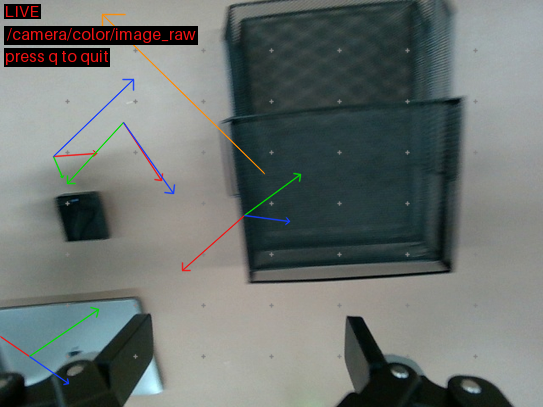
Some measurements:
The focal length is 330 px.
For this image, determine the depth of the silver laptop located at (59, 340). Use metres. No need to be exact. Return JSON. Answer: {"answer_m": 0.63}
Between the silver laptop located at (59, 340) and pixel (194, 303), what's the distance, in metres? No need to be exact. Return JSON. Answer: {"answer_m": 0.28}
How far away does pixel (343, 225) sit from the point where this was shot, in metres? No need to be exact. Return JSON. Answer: {"answer_m": 0.53}
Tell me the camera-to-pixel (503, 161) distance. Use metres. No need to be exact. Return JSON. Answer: {"answer_m": 0.49}
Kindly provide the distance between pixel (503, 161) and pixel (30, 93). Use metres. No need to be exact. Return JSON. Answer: {"answer_m": 0.74}
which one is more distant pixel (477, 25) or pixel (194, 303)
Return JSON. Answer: {"answer": "pixel (194, 303)"}
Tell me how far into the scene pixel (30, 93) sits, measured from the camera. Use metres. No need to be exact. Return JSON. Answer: {"answer_m": 0.51}
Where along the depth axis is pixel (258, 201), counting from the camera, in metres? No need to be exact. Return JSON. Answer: {"answer_m": 0.52}
